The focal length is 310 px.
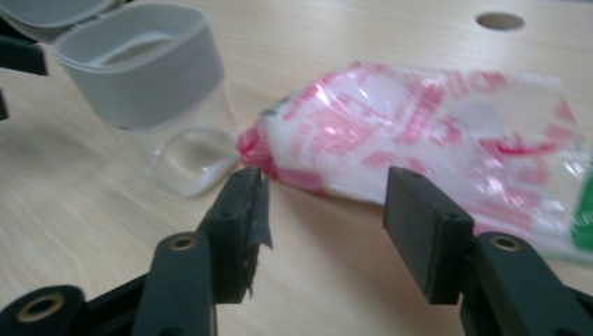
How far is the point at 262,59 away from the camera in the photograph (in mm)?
342

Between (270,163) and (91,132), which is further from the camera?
(91,132)

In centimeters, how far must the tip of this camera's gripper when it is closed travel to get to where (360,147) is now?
5.9

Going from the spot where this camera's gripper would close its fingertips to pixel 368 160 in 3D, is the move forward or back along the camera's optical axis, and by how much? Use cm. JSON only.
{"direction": "forward", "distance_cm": 4.4}

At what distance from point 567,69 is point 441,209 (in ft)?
1.026

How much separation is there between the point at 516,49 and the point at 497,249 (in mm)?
334

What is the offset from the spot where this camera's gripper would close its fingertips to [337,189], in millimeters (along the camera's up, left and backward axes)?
(-5, -13, -49)

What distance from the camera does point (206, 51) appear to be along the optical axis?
169mm

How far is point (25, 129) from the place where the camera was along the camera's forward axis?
0.979 feet

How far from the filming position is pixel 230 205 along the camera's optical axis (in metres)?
0.078

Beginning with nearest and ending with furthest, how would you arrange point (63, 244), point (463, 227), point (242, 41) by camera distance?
point (463, 227) < point (63, 244) < point (242, 41)

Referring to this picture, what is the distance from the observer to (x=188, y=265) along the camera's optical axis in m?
0.061

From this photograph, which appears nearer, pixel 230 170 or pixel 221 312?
pixel 221 312

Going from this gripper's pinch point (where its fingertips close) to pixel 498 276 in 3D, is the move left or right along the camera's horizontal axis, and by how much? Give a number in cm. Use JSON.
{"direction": "right", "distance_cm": 2.9}

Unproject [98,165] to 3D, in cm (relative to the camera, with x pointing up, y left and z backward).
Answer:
(0.2, 16.5, -25.2)

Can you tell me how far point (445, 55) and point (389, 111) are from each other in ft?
0.626

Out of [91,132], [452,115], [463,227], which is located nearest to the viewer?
[463,227]

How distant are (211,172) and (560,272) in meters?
0.223

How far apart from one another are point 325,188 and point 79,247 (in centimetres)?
16.9

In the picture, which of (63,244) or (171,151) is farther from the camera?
(171,151)

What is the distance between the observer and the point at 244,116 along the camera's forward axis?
0.276m

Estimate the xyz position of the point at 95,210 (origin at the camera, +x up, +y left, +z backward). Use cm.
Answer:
(-3.1, 14.6, -22.1)

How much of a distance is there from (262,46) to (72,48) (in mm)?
225

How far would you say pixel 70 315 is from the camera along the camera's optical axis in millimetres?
51

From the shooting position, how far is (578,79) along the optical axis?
266 millimetres

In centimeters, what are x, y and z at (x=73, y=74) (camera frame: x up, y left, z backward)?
(4.7, 11.4, -15.4)

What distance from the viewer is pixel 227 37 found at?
1.279 ft
